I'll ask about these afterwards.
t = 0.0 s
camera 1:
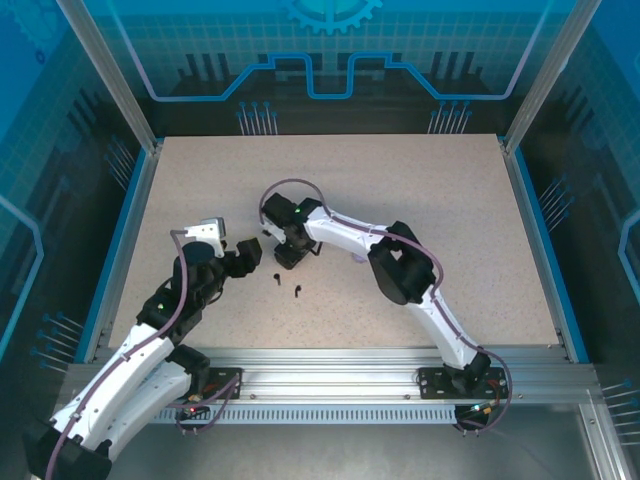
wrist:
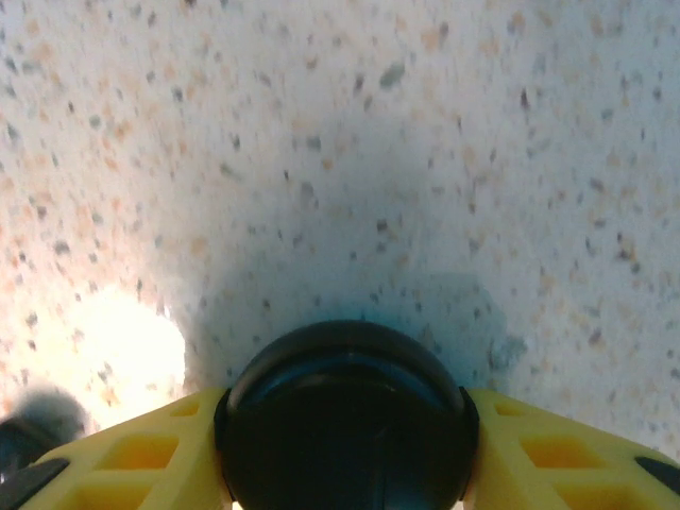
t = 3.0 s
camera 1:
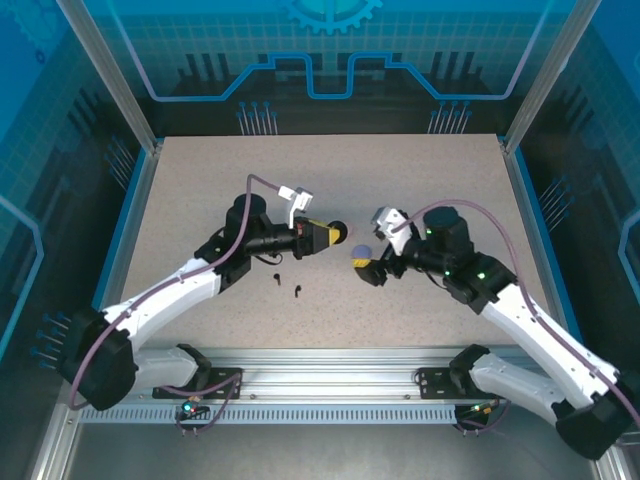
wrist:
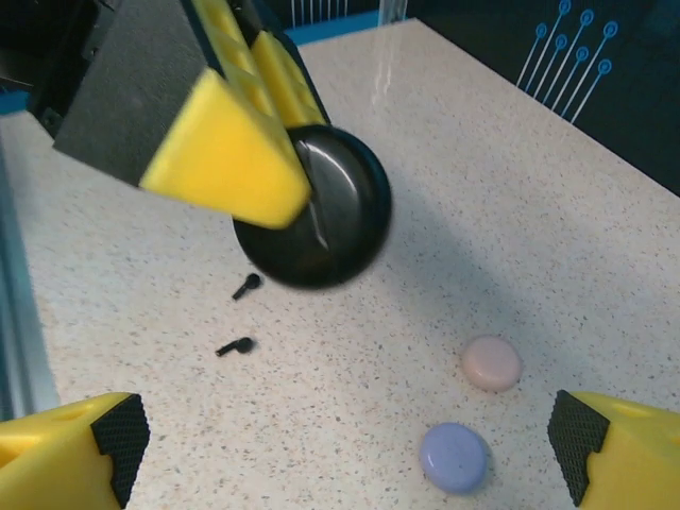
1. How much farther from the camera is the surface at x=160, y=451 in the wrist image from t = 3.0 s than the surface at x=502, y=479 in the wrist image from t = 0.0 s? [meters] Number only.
0.251
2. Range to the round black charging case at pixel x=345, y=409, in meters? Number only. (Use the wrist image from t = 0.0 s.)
0.072
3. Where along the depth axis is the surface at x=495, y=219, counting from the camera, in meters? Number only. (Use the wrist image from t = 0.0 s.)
0.087
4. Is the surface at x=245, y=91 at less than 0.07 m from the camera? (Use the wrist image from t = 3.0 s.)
no
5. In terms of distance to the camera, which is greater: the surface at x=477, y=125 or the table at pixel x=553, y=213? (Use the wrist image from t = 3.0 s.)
surface at x=477, y=125
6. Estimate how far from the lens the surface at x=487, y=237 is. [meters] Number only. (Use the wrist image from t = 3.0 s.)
0.463
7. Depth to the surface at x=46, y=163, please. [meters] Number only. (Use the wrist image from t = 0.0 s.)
0.085
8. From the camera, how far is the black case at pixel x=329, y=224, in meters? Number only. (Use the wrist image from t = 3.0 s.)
0.114
